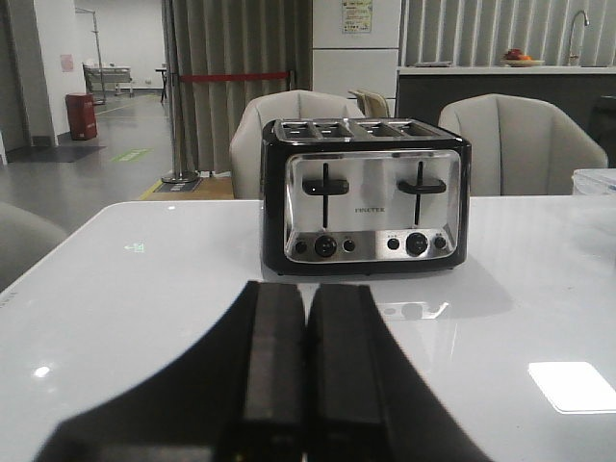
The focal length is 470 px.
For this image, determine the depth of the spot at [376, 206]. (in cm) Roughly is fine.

58

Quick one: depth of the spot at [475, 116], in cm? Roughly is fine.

144

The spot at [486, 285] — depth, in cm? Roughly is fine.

59

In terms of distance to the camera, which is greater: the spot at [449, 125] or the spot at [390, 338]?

spot at [449, 125]

